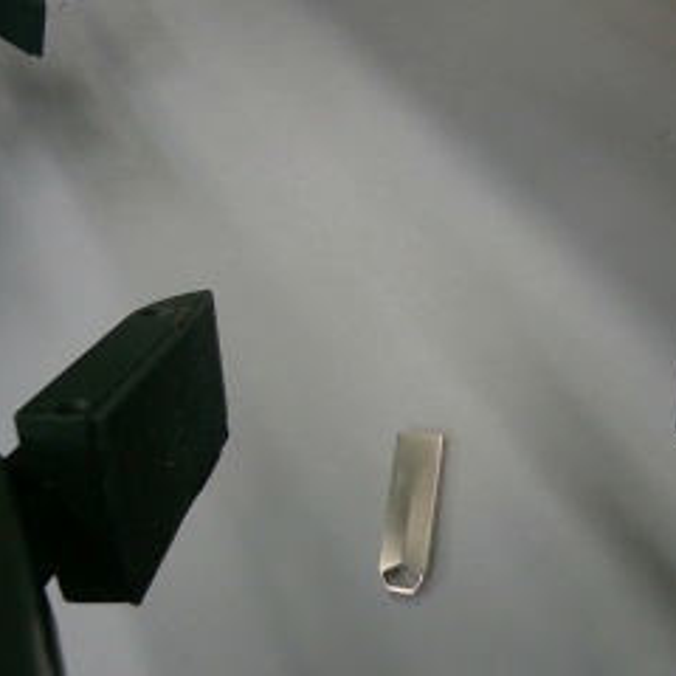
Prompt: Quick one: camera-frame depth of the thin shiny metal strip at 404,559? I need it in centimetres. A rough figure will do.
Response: That's 15 cm.

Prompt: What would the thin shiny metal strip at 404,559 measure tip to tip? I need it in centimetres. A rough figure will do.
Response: Probably 4 cm.

